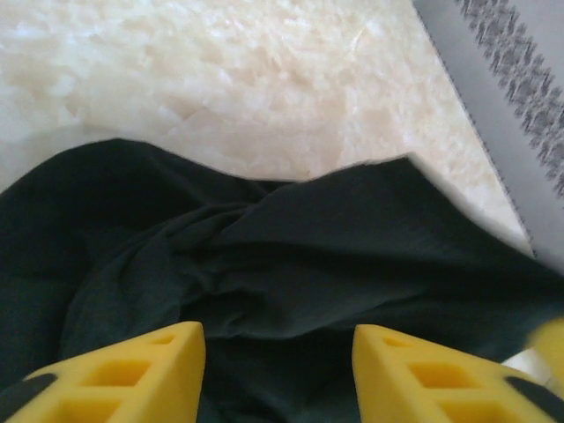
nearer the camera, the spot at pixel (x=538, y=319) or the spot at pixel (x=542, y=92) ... The spot at pixel (x=538, y=319)
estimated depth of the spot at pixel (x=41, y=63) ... 294 mm
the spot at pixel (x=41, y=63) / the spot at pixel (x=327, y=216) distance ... 290 mm
